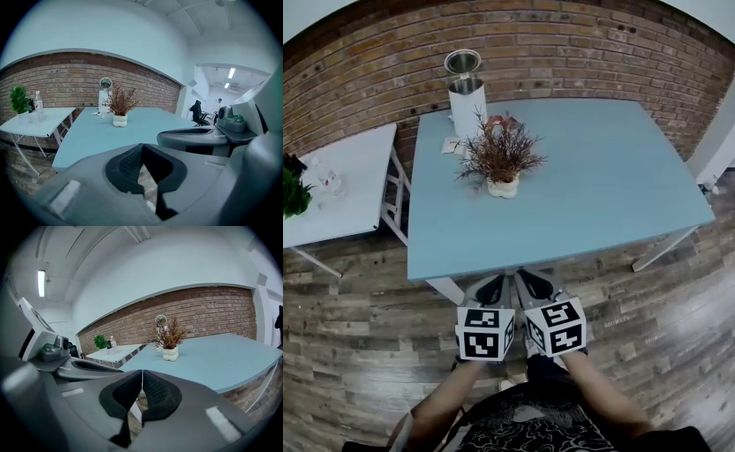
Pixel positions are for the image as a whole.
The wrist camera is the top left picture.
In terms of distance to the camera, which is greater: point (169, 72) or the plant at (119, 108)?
point (169, 72)

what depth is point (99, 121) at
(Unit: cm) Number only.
43.0

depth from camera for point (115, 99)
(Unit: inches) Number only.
13.6

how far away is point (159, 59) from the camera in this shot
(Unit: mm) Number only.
904

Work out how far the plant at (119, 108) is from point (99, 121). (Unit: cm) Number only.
20.5

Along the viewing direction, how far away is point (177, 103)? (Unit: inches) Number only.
70.9

